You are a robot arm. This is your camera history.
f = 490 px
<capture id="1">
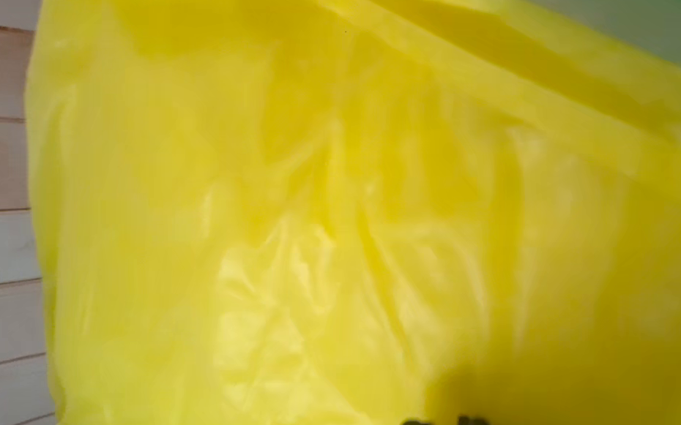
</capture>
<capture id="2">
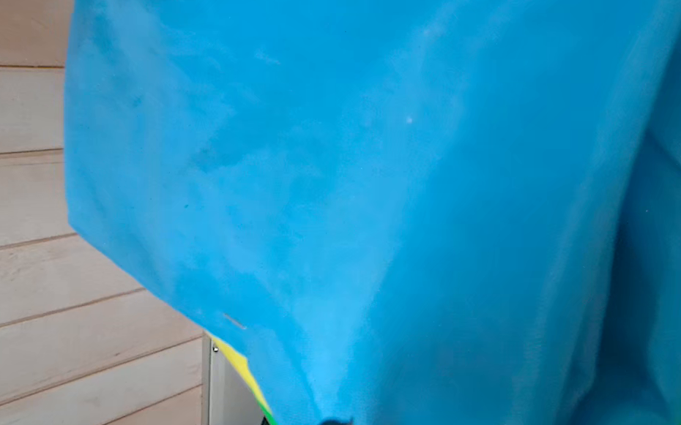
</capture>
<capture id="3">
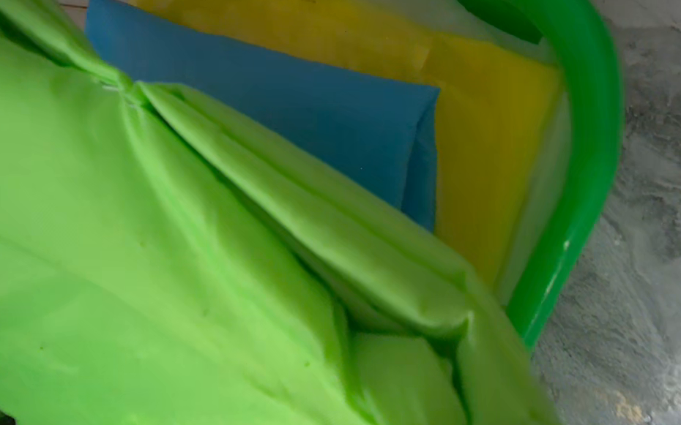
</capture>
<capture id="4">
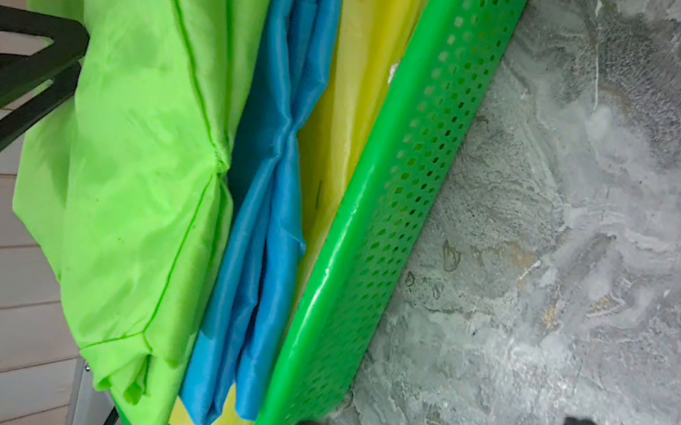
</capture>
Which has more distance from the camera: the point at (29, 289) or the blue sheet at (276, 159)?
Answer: the point at (29, 289)
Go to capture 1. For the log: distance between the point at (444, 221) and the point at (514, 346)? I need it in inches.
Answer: around 1.0in
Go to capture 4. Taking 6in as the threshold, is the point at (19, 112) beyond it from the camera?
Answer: yes
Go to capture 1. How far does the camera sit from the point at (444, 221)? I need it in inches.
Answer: around 3.6in
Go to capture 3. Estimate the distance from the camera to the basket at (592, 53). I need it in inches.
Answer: around 5.2in
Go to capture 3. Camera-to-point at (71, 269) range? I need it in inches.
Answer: around 5.7in
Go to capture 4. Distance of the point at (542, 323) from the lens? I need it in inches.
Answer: around 9.4in
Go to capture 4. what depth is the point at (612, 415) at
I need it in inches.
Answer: around 8.4in
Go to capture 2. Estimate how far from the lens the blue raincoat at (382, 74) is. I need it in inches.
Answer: around 4.1in
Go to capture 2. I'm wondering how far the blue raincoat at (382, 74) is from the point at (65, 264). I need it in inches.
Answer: around 18.7in
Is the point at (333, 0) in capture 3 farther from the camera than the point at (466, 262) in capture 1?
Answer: yes
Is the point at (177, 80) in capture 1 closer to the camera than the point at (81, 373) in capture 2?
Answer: yes
